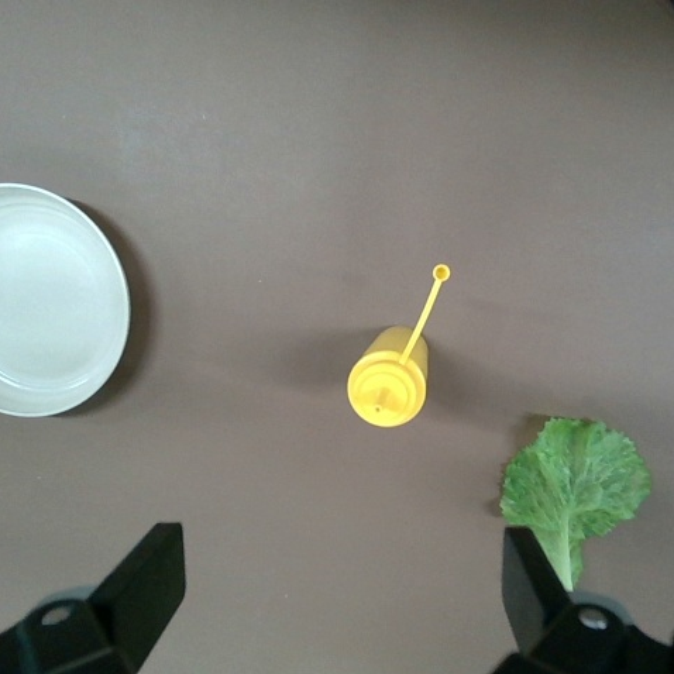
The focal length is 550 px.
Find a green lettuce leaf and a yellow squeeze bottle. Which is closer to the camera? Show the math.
Green lettuce leaf: pixel (580, 480), depth ≈ 45.1 cm
Yellow squeeze bottle: pixel (388, 381), depth ≈ 31.6 cm
Depths: 31.6 < 45.1
Answer: yellow squeeze bottle
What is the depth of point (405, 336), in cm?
41.0
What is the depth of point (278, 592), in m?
0.509
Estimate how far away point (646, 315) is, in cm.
44.6
